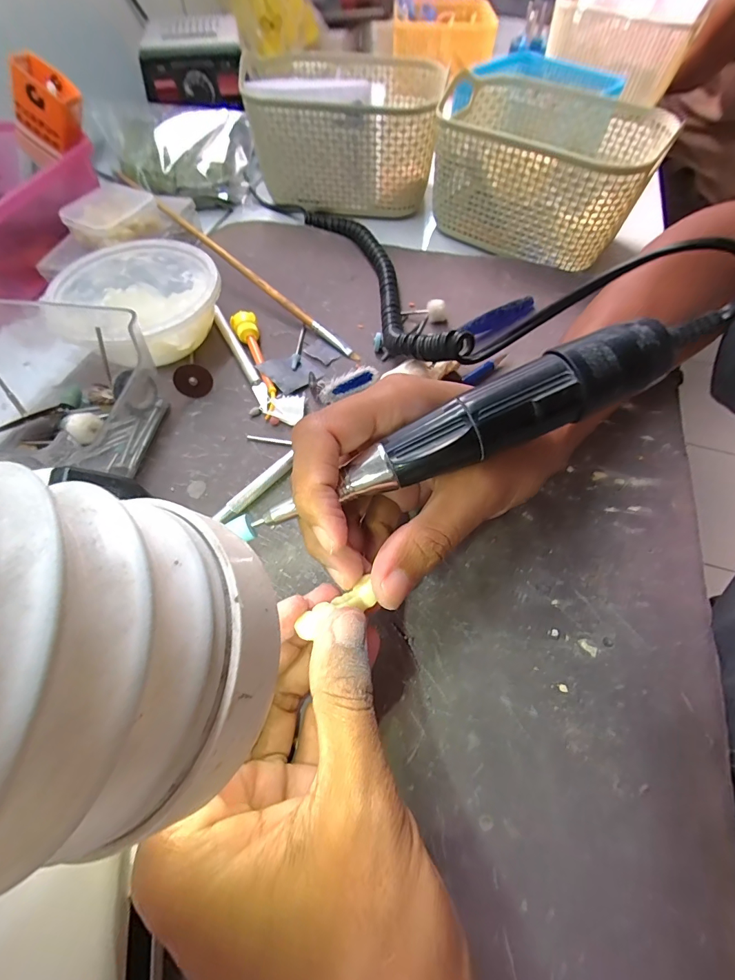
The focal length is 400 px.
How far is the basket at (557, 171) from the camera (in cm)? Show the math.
Edge pixels: (437, 112), (660, 164)
Actual span: about 19.4 cm
Apparent span = sqrt((660 - 437)^2 + (164 - 112)^2) = 229 px
Distance from the camera = focal length * actual span / apparent span = 400 * 19.4 / 229 = 33.9 cm
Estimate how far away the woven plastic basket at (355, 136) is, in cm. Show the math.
Edge pixels: (238, 81), (448, 81)
Actual span: about 19.5 cm
Apparent span = 448 - 238 = 210 px
Distance from the camera = focal length * actual span / apparent span = 400 * 19.5 / 210 = 37.1 cm
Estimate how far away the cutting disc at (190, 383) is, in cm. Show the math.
Edge pixels: (172, 380), (213, 380)
Actual span: about 2.6 cm
Apparent span = 213 - 172 = 41 px
Distance from the camera = focal length * actual span / apparent span = 400 * 2.6 / 41 = 25.4 cm
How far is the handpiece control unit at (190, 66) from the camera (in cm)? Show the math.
Edge pixels: (138, 59), (240, 59)
Actual span: about 10.3 cm
Apparent span = 240 - 138 = 102 px
Distance from the camera = focal length * actual span / apparent span = 400 * 10.3 / 102 = 40.4 cm
